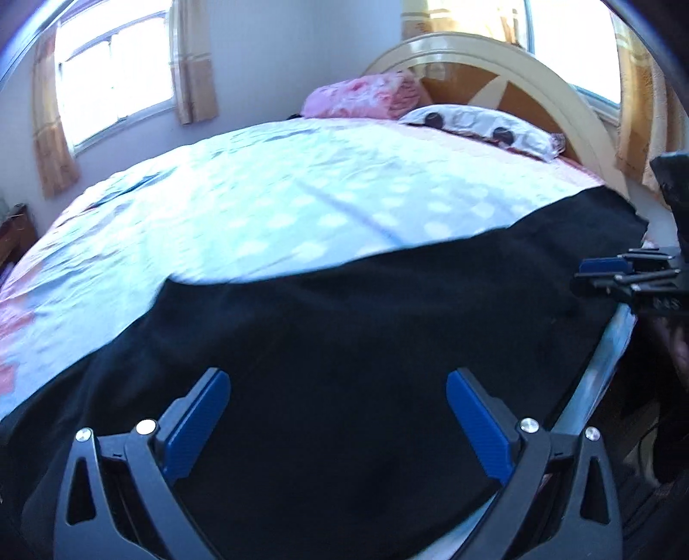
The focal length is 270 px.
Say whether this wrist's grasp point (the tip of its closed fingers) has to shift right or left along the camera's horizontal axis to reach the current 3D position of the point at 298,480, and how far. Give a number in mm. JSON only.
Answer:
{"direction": "left", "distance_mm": 19}

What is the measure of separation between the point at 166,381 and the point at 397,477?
13.7 centimetres

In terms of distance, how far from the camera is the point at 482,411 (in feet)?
0.236

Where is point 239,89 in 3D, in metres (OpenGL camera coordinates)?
(-0.791, 1.667, -1.560)

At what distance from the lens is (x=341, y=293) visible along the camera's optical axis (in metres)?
0.193

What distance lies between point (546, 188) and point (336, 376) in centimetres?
45.3

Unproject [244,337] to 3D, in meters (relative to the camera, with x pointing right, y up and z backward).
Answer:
(-0.056, -0.026, -0.153)

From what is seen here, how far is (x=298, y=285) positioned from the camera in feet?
0.615

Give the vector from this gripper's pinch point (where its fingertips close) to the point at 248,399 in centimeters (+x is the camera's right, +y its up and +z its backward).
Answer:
(-5.0, -2.5, -0.7)

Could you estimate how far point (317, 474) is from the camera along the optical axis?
11.2 cm

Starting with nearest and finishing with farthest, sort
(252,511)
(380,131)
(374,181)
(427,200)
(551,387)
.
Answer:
(252,511) < (551,387) < (427,200) < (374,181) < (380,131)

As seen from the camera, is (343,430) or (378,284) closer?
(343,430)

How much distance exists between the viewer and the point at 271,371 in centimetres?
14.7

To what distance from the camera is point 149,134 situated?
139.1 centimetres

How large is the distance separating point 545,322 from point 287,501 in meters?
0.219

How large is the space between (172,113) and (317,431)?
2.339 metres

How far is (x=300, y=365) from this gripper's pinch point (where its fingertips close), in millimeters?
31

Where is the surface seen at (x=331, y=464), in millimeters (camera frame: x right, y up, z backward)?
(-3, -87, -116)

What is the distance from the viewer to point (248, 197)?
0.351 metres

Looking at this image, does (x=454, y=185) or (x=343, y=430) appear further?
(x=454, y=185)

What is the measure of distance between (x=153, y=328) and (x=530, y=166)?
74.1cm

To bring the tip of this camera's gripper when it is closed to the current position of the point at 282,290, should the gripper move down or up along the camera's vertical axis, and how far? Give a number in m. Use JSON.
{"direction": "up", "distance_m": 0.038}

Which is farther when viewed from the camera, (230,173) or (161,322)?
(230,173)

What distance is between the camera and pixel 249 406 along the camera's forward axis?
134 mm

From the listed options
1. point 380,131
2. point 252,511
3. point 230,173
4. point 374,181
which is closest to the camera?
point 252,511

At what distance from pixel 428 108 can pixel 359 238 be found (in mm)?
893

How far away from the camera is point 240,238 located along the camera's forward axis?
0.876 ft
